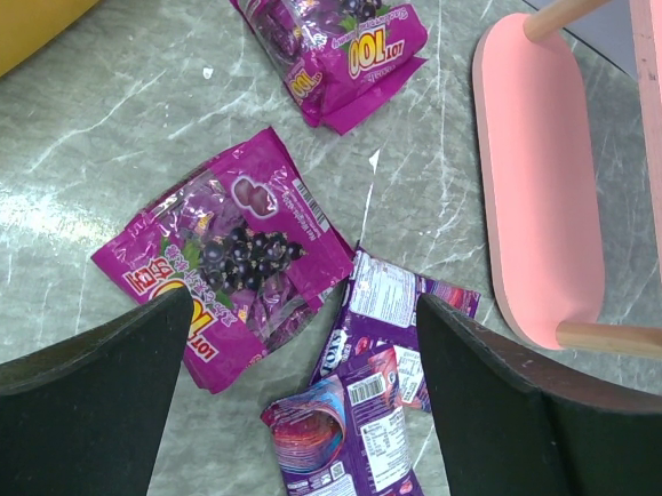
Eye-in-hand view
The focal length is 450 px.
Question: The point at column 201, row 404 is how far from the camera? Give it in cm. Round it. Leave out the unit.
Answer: 36

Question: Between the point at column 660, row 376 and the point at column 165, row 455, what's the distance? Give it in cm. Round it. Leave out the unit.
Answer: 68

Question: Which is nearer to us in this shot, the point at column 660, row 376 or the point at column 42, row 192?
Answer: point at column 42, row 192

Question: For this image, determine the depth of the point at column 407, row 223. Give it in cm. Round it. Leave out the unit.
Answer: 46

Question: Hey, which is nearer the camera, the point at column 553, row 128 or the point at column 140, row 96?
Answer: point at column 140, row 96

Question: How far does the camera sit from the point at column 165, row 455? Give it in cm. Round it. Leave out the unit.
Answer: 34

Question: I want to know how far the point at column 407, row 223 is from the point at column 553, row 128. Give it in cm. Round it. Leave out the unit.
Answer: 23

